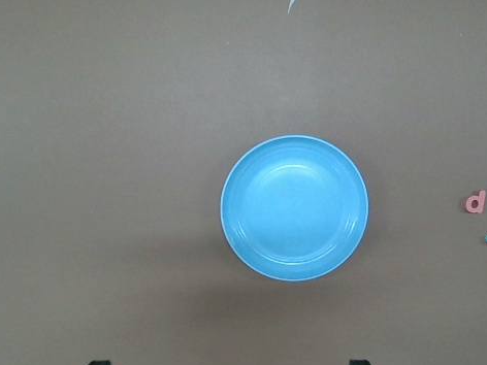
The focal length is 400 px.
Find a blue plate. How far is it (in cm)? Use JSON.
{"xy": [293, 195], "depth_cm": 55.0}
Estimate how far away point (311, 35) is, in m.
0.521
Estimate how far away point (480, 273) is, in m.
0.572
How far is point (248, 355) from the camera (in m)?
0.590
